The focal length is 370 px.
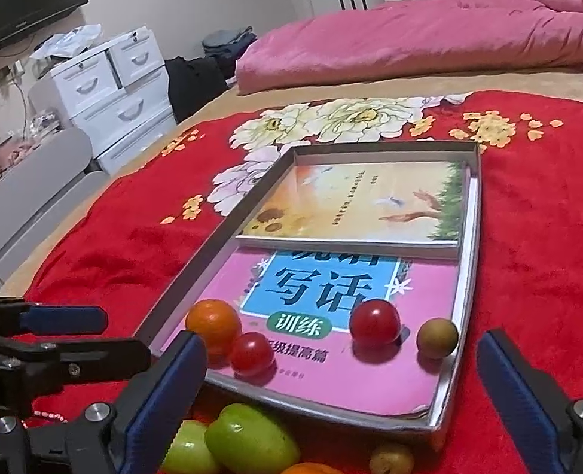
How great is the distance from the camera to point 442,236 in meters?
0.264

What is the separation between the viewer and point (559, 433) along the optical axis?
0.054 m

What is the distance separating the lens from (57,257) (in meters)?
0.476

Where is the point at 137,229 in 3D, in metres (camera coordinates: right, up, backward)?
(-0.197, 0.009, -0.439)

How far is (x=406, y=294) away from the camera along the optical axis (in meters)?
0.251

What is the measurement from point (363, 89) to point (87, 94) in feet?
3.852

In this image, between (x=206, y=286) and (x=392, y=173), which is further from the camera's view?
(x=392, y=173)

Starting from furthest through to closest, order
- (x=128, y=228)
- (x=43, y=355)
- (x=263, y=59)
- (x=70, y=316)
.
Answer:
1. (x=263, y=59)
2. (x=128, y=228)
3. (x=70, y=316)
4. (x=43, y=355)

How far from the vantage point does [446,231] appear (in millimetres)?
269

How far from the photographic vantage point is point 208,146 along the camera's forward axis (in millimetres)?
595

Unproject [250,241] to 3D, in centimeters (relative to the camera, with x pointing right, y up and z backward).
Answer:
(-3.9, -0.4, -34.8)

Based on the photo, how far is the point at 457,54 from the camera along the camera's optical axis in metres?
0.586

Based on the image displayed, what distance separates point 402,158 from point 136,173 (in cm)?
46.7

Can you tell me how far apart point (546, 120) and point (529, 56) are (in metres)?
0.306

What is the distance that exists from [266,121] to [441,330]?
47.7 centimetres

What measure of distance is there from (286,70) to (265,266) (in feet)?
2.030

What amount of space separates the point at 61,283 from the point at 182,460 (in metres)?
0.325

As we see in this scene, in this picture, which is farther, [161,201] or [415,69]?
[415,69]

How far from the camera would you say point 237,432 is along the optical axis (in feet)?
0.572

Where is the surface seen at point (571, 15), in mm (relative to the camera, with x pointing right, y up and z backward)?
(533, 444, -464)

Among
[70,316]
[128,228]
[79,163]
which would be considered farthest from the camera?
[79,163]

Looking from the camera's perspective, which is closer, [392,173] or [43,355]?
[43,355]

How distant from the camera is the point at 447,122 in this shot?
41.7cm
